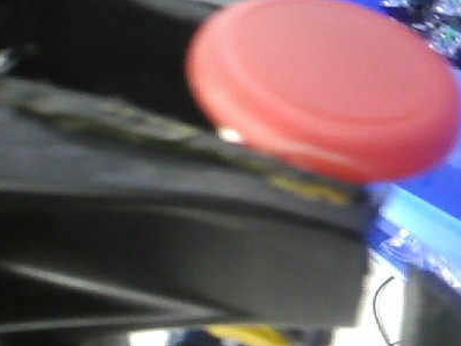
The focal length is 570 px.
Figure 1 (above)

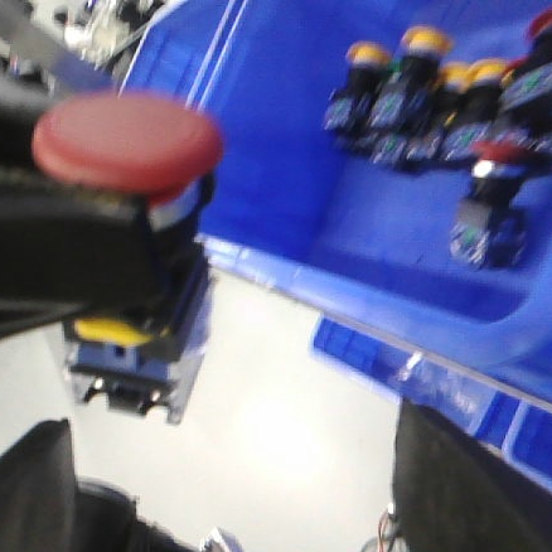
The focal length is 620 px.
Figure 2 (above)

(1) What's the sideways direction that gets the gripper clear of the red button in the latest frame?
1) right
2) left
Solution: 1)
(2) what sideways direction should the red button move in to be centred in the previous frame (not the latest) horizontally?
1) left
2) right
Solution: 1)
